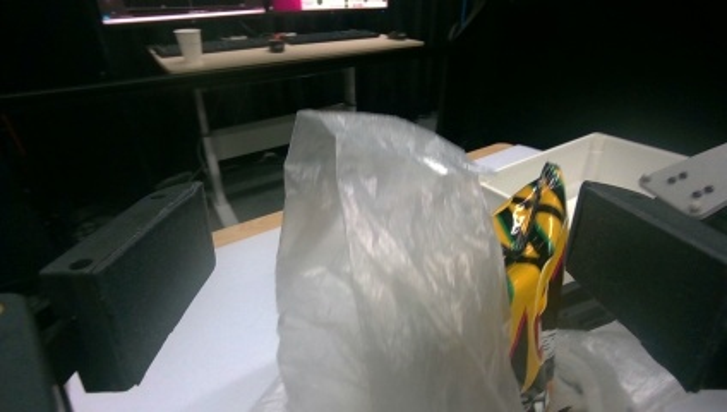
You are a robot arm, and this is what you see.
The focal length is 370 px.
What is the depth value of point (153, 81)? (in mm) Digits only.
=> 970
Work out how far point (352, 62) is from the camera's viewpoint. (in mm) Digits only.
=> 1297
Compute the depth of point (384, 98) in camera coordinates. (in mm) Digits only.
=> 2672
